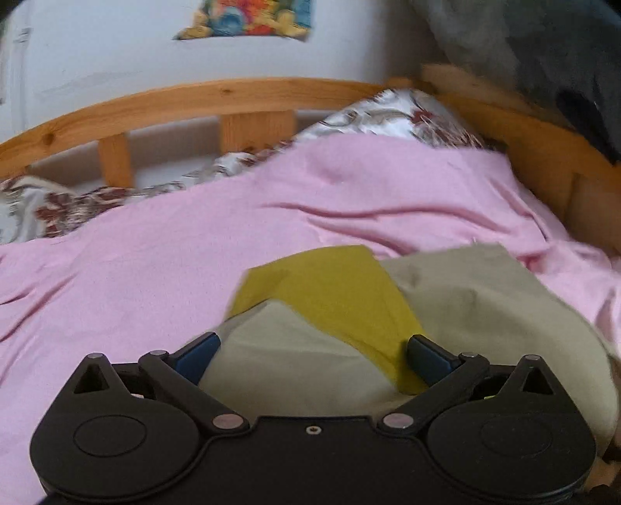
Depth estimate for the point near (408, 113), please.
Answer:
34.2 centimeters
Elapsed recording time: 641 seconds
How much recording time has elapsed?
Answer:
641 seconds
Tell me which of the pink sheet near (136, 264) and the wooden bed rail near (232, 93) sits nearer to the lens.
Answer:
the pink sheet
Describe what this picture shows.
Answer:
A black two-fingered gripper reaches toward a khaki and mustard-yellow cloth on a bed with a pink cover, with a curved rail and patterned fabric behind it.
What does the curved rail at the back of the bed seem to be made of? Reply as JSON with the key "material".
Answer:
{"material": "wood"}
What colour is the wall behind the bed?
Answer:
White or pale grey
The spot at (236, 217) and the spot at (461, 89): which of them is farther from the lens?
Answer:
the spot at (461, 89)
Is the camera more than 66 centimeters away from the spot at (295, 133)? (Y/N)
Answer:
N
